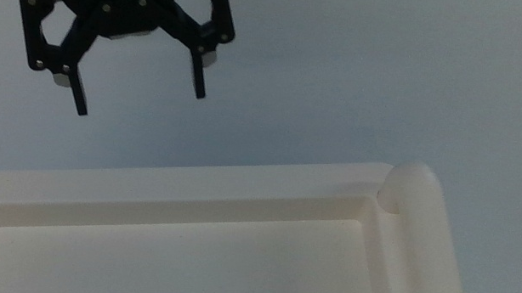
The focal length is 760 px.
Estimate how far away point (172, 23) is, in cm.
53.8
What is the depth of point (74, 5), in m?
0.528
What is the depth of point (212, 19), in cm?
54.5
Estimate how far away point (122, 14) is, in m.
0.536
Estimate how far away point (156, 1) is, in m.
0.527
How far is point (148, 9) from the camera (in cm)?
52.7
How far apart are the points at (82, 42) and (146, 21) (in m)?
0.048
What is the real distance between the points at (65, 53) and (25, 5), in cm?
4.4
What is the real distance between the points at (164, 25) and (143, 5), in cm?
2.2
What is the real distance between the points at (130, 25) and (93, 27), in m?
0.027
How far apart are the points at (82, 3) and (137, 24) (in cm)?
4.2
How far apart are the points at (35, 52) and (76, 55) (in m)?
0.029
